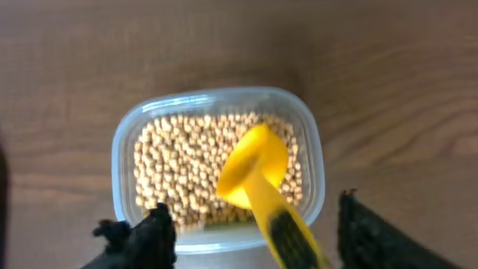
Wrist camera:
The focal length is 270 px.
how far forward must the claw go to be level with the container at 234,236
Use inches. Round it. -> Around 3 inches forward.
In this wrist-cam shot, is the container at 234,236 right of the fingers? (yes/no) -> no
